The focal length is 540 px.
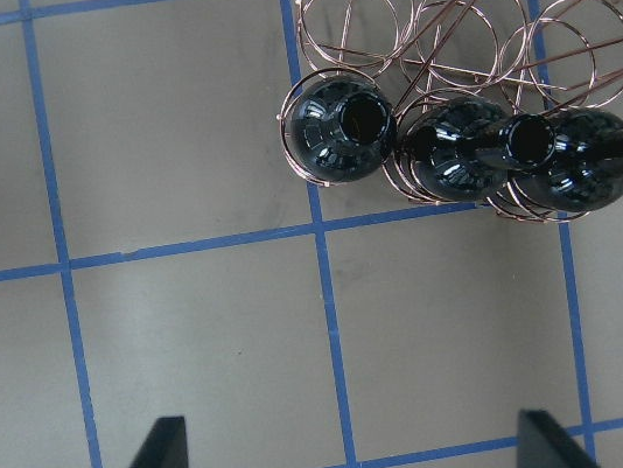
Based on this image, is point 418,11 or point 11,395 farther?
point 11,395

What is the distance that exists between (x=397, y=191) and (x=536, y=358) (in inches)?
8.46

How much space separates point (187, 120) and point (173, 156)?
0.120 ft

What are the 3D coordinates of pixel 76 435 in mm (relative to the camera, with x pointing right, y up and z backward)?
(-227, -195, -524)

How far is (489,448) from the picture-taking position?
21.14 inches

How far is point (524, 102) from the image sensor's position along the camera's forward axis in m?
0.517

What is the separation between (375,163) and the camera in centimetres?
37.2

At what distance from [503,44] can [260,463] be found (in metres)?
0.469

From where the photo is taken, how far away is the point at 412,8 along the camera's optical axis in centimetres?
45.9

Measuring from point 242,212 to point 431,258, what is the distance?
0.615 ft

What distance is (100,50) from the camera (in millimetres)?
501

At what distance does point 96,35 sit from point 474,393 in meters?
0.499

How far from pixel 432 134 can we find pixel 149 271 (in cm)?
30.0

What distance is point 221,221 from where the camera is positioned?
515mm

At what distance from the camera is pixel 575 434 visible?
0.540m

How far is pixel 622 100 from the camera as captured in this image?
1.707 feet

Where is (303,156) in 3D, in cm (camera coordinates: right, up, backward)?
(-0.5, 5.4, -37.4)

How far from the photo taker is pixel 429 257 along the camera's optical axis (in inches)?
20.59

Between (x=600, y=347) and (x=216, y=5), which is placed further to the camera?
(x=600, y=347)

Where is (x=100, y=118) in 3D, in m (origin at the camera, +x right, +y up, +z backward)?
(-0.198, 0.109, -0.505)

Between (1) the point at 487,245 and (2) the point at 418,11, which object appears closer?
(2) the point at 418,11
